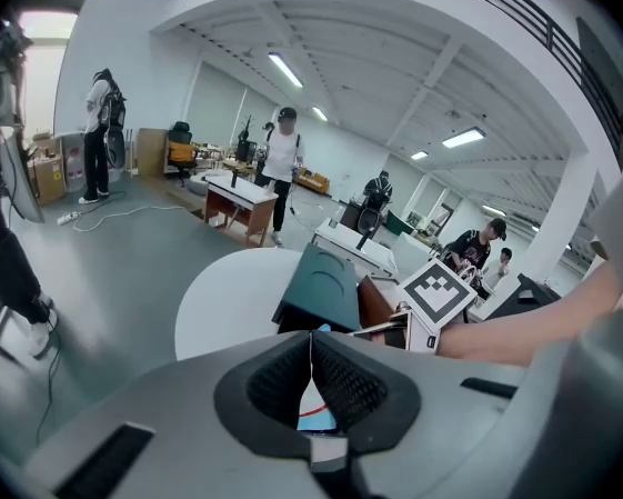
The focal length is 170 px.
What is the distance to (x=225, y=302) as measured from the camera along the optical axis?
0.985 feet

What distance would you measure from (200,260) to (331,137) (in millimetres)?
6252

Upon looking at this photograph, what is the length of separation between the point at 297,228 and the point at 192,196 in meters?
1.973

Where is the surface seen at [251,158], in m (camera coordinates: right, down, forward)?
(-1.905, -2.908, 4.816)

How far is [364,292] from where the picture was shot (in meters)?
0.406

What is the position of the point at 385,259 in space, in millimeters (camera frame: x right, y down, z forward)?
(637, 86, 1374)

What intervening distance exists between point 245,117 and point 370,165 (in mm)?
4539

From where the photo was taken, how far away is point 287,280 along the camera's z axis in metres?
0.423

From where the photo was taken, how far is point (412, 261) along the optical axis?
3.782m

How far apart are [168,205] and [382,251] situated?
8.348 ft

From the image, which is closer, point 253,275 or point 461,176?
point 253,275

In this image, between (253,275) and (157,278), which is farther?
(157,278)

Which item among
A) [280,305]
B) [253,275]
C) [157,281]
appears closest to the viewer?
[280,305]

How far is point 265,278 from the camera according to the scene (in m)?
0.400

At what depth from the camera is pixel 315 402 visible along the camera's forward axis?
0.678 ft

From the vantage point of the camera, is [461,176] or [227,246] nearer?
[227,246]

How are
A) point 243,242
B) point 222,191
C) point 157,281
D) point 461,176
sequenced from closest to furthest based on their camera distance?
point 157,281 < point 222,191 < point 243,242 < point 461,176

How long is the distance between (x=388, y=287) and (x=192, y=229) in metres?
1.800

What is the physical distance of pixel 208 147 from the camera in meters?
3.791

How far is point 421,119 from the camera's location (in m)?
2.684

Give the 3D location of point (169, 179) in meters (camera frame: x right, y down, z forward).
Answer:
(-2.936, -1.451, 2.717)

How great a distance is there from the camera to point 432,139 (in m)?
3.215

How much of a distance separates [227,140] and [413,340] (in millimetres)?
6022
